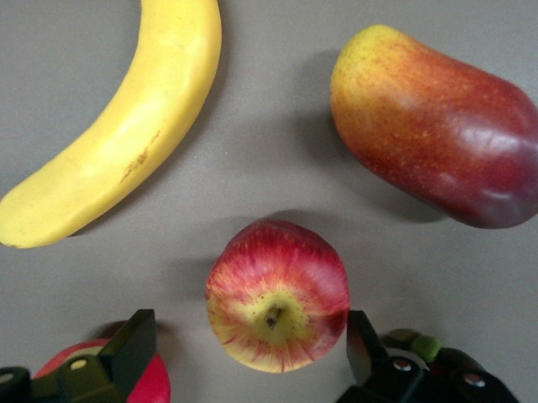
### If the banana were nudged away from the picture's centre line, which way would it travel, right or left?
Left.

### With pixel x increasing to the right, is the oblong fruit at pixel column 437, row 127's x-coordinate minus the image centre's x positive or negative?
Positive.

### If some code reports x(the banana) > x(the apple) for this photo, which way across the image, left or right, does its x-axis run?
Left.

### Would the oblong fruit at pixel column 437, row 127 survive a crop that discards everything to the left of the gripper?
Yes.

